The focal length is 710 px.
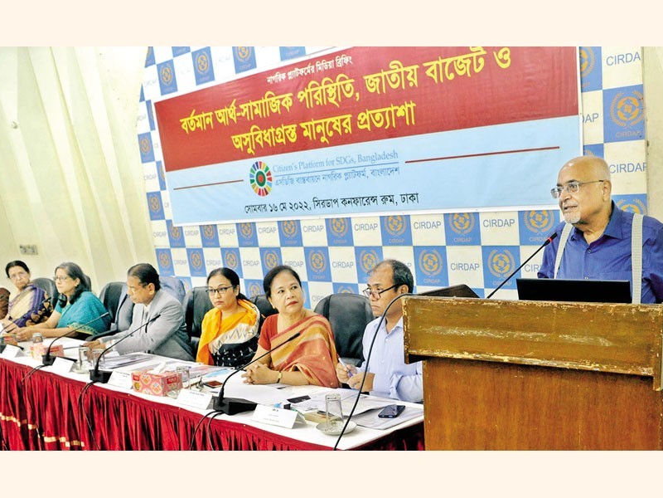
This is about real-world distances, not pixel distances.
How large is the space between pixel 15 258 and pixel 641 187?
5403 mm

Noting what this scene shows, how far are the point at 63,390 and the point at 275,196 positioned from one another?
1597 millimetres

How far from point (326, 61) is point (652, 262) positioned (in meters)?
2.11

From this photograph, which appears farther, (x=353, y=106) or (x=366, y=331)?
(x=353, y=106)

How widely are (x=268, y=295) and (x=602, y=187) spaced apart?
159 cm

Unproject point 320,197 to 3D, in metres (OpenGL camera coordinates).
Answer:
(-0.06, 0.29, -3.97)

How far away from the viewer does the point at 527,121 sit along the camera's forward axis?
3067mm

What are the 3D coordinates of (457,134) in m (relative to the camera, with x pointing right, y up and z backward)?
(0.59, 0.53, -3.32)

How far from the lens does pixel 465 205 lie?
3340mm

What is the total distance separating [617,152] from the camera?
2840 millimetres

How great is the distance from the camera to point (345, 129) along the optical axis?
12.5 ft

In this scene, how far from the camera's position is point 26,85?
5690 millimetres

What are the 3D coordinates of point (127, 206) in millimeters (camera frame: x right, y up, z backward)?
(-1517, 317, -5255)

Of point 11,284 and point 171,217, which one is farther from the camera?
point 11,284

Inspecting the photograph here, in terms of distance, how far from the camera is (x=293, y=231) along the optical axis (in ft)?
13.7

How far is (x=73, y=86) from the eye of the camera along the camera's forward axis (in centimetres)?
531

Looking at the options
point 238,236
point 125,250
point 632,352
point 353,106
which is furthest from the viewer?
point 125,250

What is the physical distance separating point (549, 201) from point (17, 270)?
4245mm

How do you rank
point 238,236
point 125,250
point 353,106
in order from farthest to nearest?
point 125,250 → point 238,236 → point 353,106

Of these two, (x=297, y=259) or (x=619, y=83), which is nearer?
(x=619, y=83)

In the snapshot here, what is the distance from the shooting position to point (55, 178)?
5742 mm

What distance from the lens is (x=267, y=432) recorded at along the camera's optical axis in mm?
2336

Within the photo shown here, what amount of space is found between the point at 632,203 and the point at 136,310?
297 centimetres
